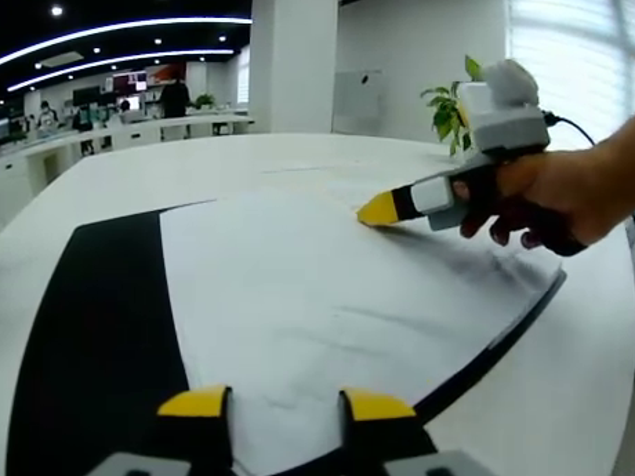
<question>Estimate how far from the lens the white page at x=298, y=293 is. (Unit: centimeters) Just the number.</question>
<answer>18.3</answer>
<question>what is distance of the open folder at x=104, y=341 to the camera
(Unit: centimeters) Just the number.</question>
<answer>12.6</answer>
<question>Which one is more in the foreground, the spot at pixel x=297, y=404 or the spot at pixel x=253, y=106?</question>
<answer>spot at pixel x=297, y=404</answer>
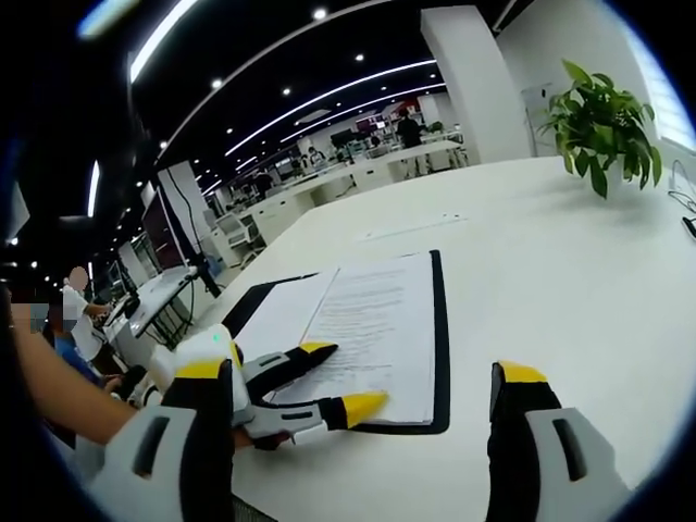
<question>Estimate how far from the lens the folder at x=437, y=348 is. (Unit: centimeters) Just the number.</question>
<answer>23.2</answer>
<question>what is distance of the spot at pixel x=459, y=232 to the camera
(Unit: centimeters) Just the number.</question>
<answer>43.9</answer>
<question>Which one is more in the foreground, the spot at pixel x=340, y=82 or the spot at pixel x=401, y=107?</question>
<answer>spot at pixel x=340, y=82</answer>
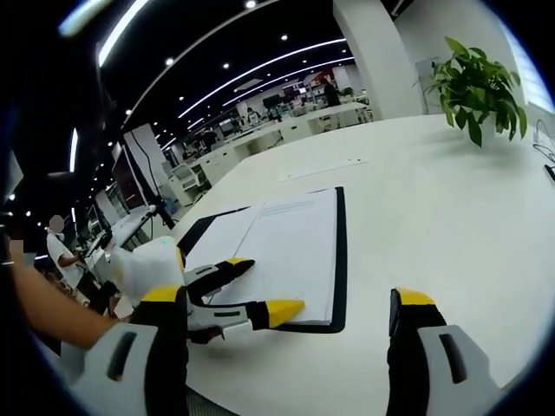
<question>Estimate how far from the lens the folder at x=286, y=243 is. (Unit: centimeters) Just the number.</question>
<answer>30.4</answer>
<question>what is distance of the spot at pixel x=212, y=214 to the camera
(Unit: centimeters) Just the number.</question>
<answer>58.4</answer>
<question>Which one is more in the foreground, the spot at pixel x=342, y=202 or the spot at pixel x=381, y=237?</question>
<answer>spot at pixel x=381, y=237</answer>
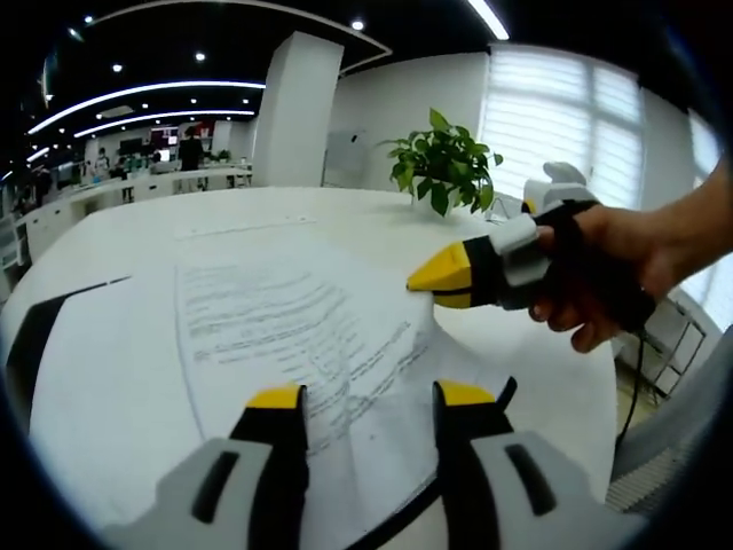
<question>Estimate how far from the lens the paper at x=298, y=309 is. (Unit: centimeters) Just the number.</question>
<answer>18.9</answer>
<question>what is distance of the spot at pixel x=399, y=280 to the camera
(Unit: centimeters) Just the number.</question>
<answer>29.0</answer>
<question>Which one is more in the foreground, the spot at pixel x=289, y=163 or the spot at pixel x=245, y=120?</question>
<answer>spot at pixel x=289, y=163</answer>
